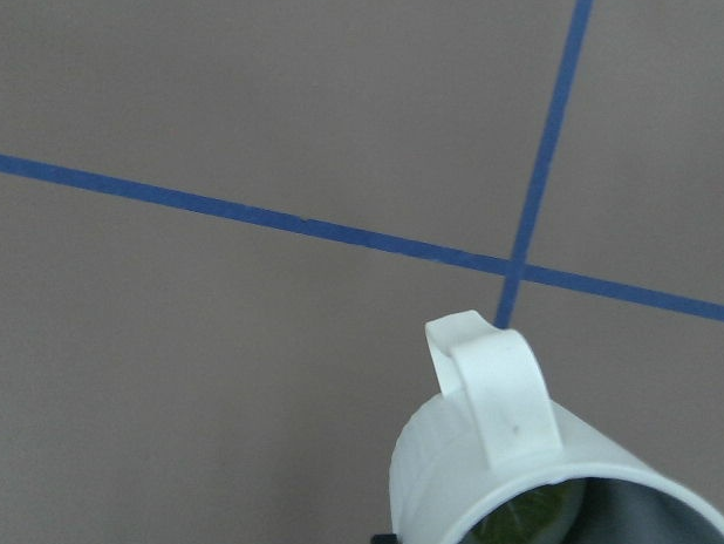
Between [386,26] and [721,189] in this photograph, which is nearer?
[386,26]

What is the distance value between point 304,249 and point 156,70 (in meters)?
0.131

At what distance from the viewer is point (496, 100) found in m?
0.322

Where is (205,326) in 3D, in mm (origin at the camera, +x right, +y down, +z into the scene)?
(-94, 33, 327)

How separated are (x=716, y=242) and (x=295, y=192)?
0.262 m

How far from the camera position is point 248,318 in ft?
1.075

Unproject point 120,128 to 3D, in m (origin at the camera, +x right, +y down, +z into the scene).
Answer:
(-0.138, -0.082, 0.313)

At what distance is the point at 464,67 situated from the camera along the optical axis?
31.9 cm

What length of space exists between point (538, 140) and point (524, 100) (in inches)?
0.98

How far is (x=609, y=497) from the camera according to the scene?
0.583ft

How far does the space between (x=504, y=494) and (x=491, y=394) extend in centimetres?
2.2

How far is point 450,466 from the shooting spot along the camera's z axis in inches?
5.38

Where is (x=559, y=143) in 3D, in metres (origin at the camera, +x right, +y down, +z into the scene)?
(0.118, -0.077, 0.326)

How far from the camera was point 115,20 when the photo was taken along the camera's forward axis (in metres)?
0.306

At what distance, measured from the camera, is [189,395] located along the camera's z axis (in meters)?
0.331

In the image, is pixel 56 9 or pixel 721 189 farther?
pixel 721 189

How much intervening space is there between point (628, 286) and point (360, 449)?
19.5cm

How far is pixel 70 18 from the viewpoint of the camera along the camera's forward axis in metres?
0.305

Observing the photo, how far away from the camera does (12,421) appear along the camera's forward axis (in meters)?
0.328

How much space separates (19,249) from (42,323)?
45 mm
